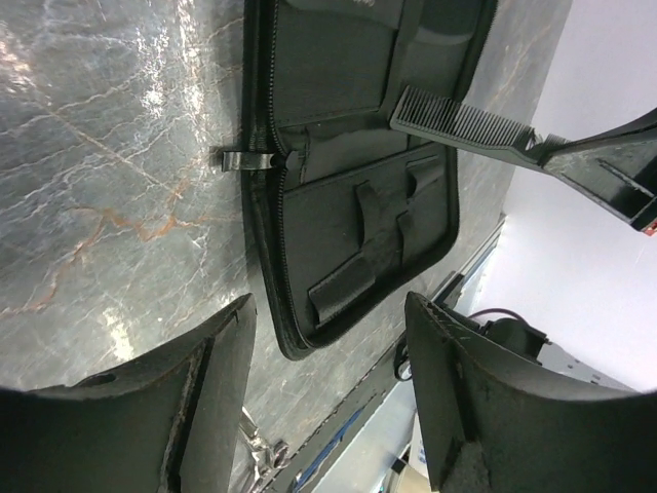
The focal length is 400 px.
**Question:** Along the approach direction, how far is the handled black comb at pixel <610, 166> past the fingertips?
**Answer:** roughly 143 millimeters

**Question:** Compute the lateral displacement of the black case at pixel <354, 204> from the center of the fingertips.
**Answer:** right 14 millimeters

**Question:** Which way, and how far, should the hand shift sideways to be centered on the handled black comb at pixel <610, 166>?
**Answer:** right 198 millimeters

